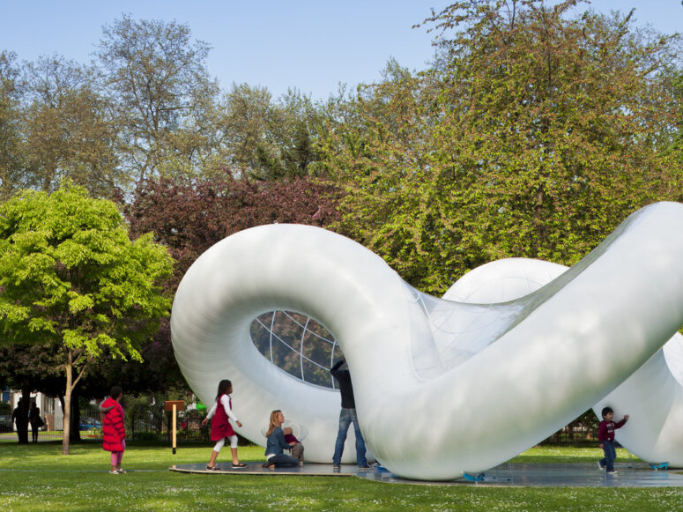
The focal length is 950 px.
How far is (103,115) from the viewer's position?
44441 millimetres

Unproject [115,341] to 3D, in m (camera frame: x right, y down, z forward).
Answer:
(-6.03, 2.29, 25.34)

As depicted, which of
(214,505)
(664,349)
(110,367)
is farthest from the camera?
(110,367)

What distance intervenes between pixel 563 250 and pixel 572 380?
50.3 ft

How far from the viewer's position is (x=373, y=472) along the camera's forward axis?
15.0m

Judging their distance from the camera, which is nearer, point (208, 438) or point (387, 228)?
point (387, 228)

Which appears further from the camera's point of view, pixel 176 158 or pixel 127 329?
pixel 176 158

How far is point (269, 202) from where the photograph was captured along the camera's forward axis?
31.9 metres

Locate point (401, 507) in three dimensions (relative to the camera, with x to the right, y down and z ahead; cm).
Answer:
(64, 267, 1010)

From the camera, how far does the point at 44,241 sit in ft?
79.9

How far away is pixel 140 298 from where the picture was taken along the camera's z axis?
25.7 meters

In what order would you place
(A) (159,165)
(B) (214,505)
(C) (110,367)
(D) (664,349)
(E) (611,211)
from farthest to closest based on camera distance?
(A) (159,165) → (C) (110,367) → (E) (611,211) → (D) (664,349) → (B) (214,505)

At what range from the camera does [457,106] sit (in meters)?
28.4

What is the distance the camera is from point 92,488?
12382 millimetres

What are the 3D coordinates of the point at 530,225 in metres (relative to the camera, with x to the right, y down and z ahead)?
(5.16, -0.84, 25.90)

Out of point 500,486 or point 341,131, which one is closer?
point 500,486

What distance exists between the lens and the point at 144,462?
20.0 meters

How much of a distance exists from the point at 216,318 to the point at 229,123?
3047 centimetres

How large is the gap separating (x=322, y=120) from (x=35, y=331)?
915 inches

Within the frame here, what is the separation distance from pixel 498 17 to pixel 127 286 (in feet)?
43.7

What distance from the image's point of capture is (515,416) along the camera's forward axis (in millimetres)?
11408

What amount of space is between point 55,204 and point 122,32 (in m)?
21.6

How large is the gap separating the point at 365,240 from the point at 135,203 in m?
8.88
